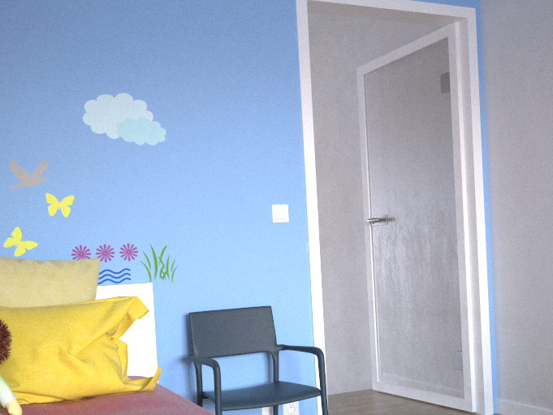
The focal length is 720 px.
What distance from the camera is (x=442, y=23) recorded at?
390 centimetres

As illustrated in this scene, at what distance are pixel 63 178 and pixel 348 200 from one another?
8.59ft

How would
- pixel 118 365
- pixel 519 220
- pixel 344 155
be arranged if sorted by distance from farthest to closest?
pixel 344 155 → pixel 519 220 → pixel 118 365

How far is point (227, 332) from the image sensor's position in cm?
309

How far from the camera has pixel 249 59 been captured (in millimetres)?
3324

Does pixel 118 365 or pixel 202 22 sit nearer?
pixel 118 365

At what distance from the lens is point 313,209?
3.37m

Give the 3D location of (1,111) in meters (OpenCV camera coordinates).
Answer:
(-1.07, -0.37, 2.88)

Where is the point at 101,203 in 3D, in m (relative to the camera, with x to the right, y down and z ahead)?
(-0.72, -0.01, 3.00)

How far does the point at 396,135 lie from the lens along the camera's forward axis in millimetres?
4339

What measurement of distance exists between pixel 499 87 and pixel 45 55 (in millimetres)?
2194

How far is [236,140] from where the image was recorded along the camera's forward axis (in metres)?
3.26

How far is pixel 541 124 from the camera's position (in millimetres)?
3456

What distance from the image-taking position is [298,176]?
3.37m

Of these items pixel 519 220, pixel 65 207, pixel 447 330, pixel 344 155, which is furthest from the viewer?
pixel 344 155

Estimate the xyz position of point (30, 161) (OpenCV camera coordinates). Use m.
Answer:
(-0.97, -0.18, 2.91)

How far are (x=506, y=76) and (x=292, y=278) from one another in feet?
4.95

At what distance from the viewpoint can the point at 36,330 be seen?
2.20m

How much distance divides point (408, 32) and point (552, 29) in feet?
3.93

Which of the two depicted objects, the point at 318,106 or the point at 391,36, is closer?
the point at 391,36

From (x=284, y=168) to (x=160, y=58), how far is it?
0.72m

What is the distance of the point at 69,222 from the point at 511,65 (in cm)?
226

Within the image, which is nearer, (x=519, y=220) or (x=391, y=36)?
(x=519, y=220)
